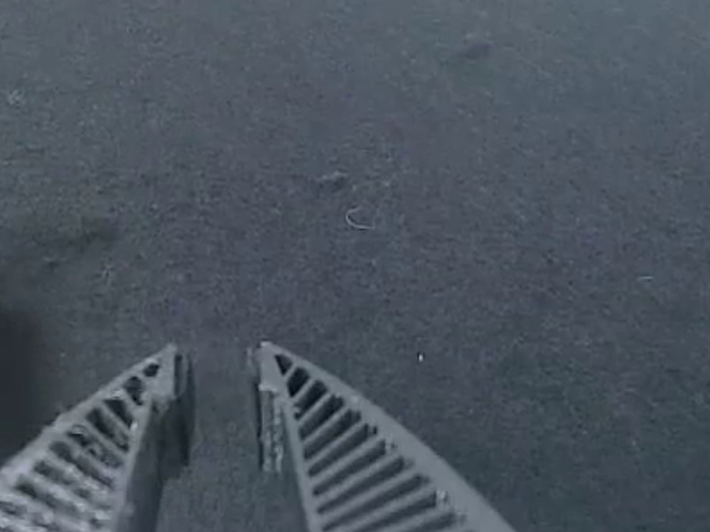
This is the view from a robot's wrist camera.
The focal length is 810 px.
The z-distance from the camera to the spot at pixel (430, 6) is 36 cm.
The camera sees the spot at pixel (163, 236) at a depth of 26 cm.
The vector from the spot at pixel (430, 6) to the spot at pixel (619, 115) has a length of 10 cm.
